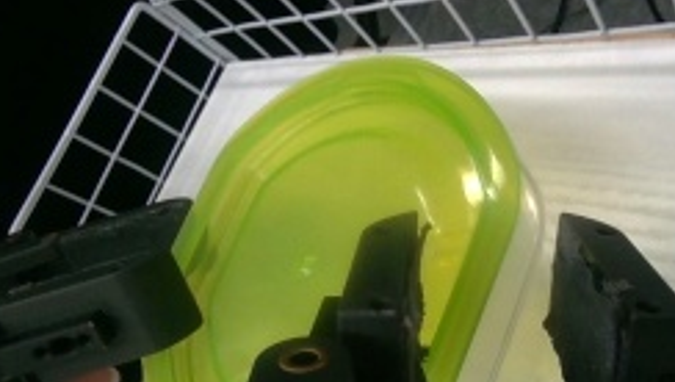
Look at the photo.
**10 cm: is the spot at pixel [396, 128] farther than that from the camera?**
Yes.

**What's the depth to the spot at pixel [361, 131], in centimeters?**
15.2 cm.

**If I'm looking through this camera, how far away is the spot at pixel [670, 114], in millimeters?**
165 mm.

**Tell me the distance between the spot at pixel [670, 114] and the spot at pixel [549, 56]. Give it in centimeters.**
4.8 cm.

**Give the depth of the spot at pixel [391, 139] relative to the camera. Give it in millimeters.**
142 mm.

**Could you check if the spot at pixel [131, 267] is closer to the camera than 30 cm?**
Yes.

